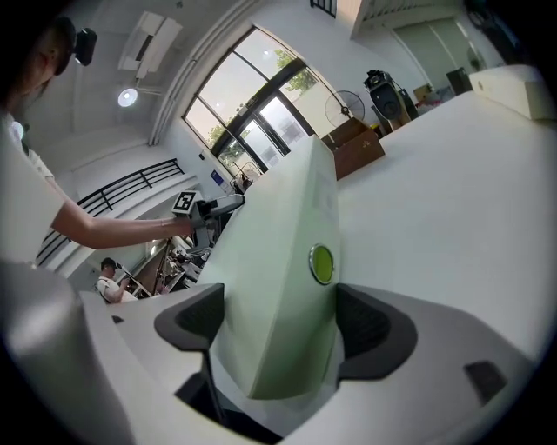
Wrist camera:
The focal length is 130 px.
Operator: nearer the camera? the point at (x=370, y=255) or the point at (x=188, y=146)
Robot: Looks like the point at (x=370, y=255).
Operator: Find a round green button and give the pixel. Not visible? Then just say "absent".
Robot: (x=322, y=264)
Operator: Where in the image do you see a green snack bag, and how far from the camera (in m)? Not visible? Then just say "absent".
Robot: absent
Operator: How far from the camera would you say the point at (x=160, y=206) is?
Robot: Looks like 2.92 metres.
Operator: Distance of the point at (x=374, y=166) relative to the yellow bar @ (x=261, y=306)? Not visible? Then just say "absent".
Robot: absent
